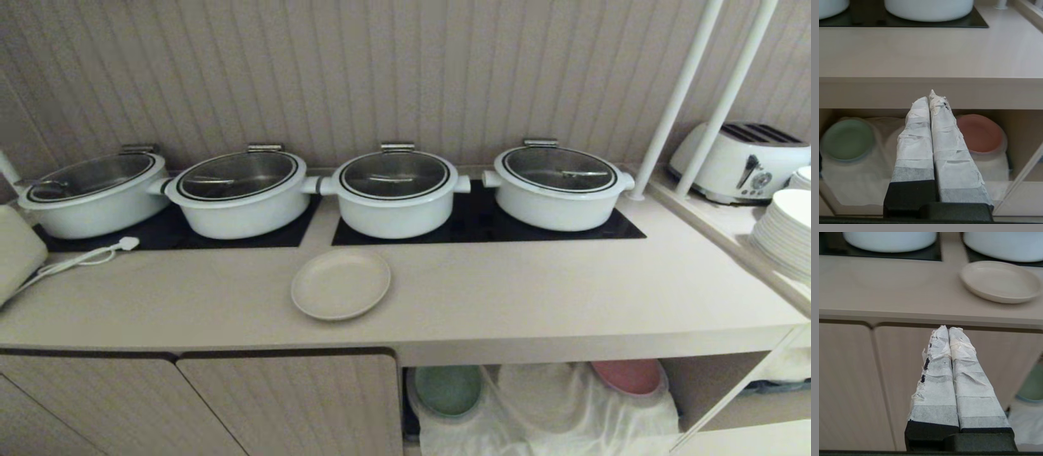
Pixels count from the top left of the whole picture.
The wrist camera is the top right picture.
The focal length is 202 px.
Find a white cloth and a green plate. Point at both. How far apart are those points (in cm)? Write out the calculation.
White cloth: pixel (852, 180), depth ~ 76.5 cm
Green plate: pixel (848, 139), depth ~ 82.5 cm
Difference across the image ~ 15.4 cm
Depth difference = 82.5 - 76.5 = 6.0 cm
Straight-line distance = sqrt(difference across the image**2 + depth difference**2) = sqrt(15.4**2 + 6.0**2) = 16.5 cm
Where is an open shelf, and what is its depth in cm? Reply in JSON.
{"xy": [1027, 136], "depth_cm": 69.6}
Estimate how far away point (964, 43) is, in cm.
53.8
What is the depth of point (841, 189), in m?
0.809
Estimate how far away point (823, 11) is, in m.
0.635
